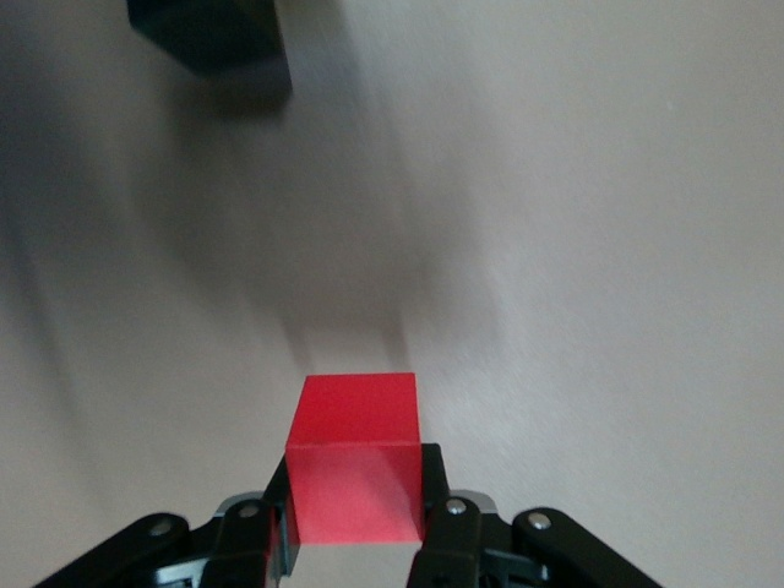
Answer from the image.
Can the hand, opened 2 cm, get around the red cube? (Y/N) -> N
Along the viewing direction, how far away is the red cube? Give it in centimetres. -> approx. 12.6 cm
